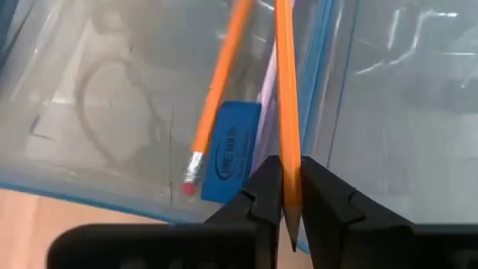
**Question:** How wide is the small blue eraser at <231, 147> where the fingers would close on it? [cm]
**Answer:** 2.1 centimeters

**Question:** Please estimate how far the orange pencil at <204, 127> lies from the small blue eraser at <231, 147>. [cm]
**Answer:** 1.9 centimeters

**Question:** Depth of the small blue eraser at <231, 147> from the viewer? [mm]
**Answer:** 133 millimeters

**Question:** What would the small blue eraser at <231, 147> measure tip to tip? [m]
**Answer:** 0.050 meters

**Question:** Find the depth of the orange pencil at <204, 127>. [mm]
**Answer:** 138 millimeters

